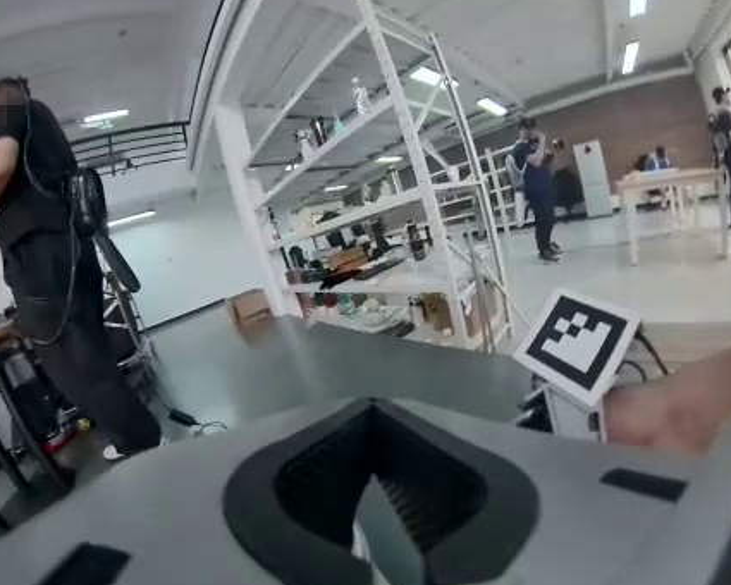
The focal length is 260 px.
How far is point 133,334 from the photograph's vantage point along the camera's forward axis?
1.876m

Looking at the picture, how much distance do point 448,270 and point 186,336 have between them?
3.349 m

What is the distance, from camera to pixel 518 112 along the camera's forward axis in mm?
4328

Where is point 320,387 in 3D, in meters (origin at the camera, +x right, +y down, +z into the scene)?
(-0.205, 0.442, 1.166)

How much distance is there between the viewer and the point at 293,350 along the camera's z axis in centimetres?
170.1

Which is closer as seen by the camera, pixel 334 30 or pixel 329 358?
pixel 329 358

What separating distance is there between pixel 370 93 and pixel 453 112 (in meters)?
0.683

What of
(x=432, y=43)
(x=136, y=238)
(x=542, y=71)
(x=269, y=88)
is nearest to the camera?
(x=432, y=43)

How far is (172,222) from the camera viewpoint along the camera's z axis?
456.9cm

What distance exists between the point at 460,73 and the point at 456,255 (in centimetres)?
354.6

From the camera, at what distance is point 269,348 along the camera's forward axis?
6.037 feet

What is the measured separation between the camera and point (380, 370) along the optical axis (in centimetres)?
116.7

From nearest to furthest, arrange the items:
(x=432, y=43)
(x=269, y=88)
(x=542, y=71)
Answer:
1. (x=432, y=43)
2. (x=269, y=88)
3. (x=542, y=71)

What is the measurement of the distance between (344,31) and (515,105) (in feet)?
13.665

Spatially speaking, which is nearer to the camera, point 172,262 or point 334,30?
point 334,30

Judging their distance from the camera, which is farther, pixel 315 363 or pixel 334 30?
pixel 334 30

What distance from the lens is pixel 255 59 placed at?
5.399ft

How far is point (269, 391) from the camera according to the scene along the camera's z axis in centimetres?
125.0

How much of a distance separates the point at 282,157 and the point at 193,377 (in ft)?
6.966

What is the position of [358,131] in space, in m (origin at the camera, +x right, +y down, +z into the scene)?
(-0.037, -0.826, 1.189)

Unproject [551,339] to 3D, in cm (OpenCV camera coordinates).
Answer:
(12.3, 3.4, 15.2)

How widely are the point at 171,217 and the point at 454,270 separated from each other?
18.886 ft

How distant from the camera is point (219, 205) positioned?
5.219m
